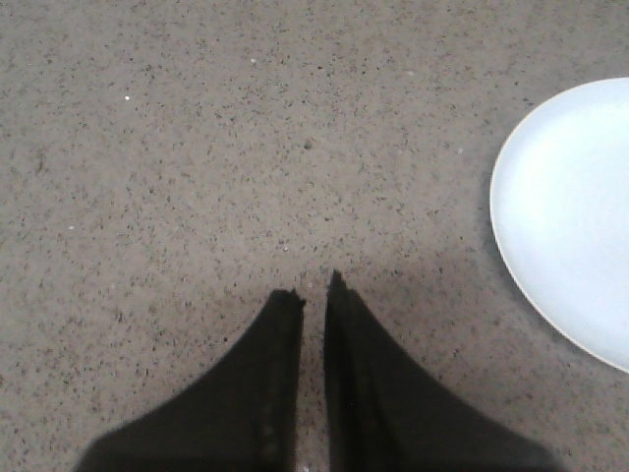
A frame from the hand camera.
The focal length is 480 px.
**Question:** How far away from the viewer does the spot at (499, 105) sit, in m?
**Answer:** ~0.319 meters

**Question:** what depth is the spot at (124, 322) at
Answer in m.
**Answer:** ~0.280 meters

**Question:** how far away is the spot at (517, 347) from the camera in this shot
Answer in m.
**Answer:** ~0.258 meters

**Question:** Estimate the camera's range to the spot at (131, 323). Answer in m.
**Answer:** ~0.280 meters

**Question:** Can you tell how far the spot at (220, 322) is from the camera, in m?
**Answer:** ~0.276 meters

